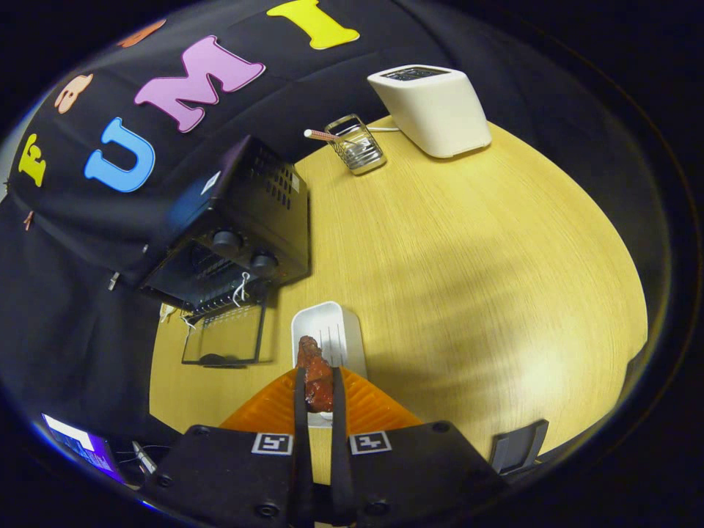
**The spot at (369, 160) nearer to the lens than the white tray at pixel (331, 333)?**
No.

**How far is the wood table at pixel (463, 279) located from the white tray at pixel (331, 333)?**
Straight line: 17 centimeters.

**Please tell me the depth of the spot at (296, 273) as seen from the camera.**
Its depth is about 35 centimeters.

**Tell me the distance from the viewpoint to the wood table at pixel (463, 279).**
25 centimeters or so.

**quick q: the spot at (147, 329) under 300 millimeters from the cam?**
No.

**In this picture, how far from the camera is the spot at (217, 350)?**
It's 38 centimeters away.

